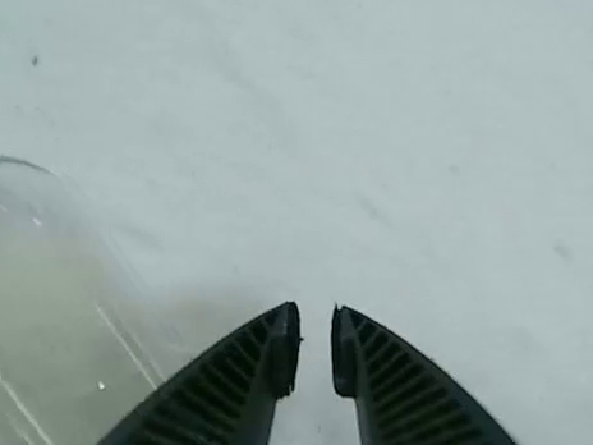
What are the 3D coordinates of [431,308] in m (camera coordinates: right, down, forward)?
(0.037, 0.024, 0.157)

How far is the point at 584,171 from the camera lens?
0.16 m

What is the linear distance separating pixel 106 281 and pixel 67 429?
0.04 m

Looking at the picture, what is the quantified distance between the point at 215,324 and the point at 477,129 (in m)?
0.09

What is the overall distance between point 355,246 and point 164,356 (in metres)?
0.06

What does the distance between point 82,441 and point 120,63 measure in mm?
98

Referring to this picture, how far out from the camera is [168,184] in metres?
0.15

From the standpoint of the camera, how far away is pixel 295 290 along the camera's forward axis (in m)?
0.15

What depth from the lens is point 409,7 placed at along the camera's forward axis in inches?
6.05

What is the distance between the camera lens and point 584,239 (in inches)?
6.31

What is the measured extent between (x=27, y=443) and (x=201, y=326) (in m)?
0.05

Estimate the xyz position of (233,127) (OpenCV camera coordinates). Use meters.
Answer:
(-0.016, -0.025, 0.152)

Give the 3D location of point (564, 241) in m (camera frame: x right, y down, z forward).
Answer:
(0.076, 0.005, 0.160)

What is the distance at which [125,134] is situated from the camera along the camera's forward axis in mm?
150

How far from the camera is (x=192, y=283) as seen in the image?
0.502 ft

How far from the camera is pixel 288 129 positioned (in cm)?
15.3

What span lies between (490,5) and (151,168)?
0.329ft

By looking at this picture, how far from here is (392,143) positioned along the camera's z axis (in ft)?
0.51
